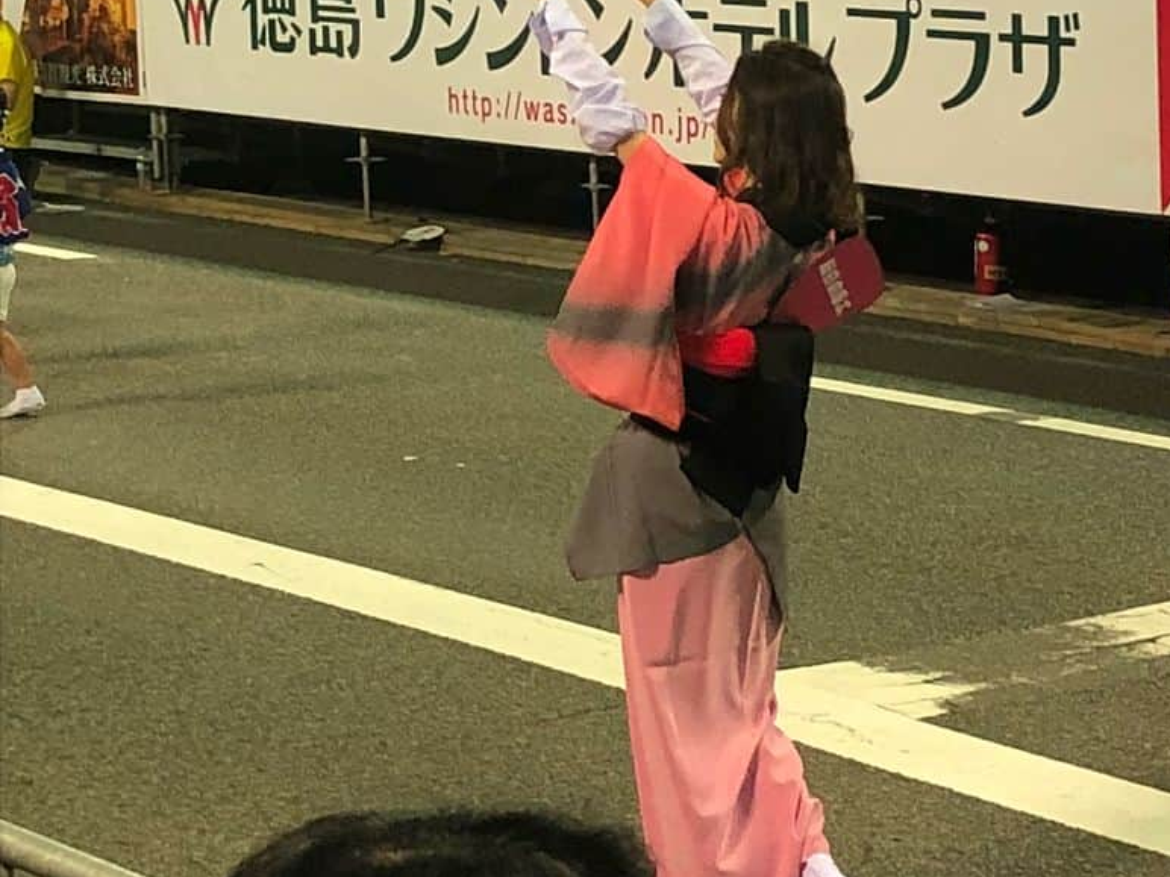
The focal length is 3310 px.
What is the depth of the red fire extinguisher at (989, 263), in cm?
1450.0
